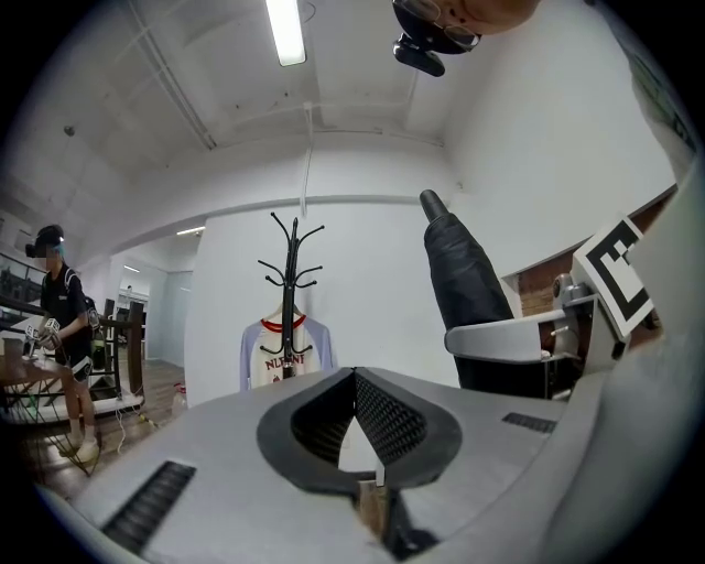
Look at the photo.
Operator: Say the depth of pixel (213, 188).
A. 0.92m B. 1.38m C. 0.62m D. 0.42m
Robot: B
Operator: Which object has the greater depth, pixel (286, 179) or pixel (431, 318)?
A. pixel (286, 179) B. pixel (431, 318)
Robot: A
Operator: Judging from the image, how far is pixel (213, 188) from pixel (431, 318)?
A. 1.19m B. 2.48m
Robot: B
